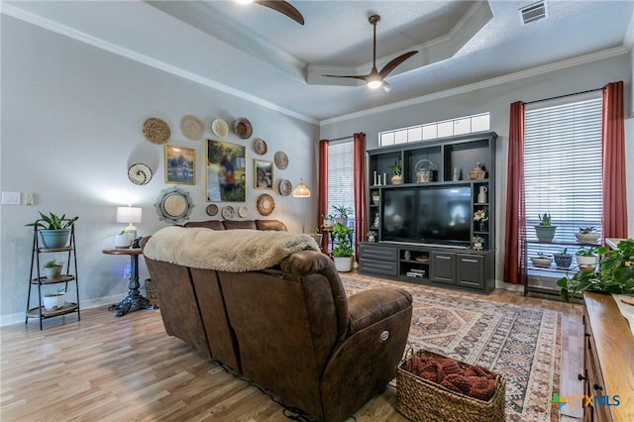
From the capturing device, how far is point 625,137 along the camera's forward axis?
3715 millimetres

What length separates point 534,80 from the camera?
4.44m

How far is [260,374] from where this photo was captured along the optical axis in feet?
6.09

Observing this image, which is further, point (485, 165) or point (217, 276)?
point (485, 165)

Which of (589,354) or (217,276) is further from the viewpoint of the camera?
(217,276)

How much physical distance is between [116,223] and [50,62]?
1.95 metres

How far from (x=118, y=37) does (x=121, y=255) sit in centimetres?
266

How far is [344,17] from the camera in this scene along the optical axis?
144 inches

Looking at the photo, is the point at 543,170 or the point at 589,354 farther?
the point at 543,170

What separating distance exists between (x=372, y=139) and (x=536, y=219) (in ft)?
10.4

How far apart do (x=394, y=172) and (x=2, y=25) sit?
5457 mm

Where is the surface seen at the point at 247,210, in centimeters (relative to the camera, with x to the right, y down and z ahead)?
(-128, -1, 561)

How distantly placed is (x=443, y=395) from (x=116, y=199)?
13.8ft

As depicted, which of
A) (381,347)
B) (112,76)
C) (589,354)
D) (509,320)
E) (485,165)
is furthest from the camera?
(485,165)

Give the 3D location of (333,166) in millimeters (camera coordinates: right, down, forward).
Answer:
(370, -999, 6930)

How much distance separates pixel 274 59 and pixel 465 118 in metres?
3.26

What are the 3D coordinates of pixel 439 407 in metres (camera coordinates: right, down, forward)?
(0.63, 1.02, 1.58)

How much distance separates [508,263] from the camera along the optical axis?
4539 mm

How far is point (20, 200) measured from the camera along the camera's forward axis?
3270mm

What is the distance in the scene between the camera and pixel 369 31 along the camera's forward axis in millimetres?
3928

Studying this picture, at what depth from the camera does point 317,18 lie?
367 centimetres

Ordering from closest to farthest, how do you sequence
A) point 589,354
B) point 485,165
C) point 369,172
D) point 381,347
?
point 589,354 → point 381,347 → point 485,165 → point 369,172

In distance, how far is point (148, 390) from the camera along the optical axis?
200 centimetres
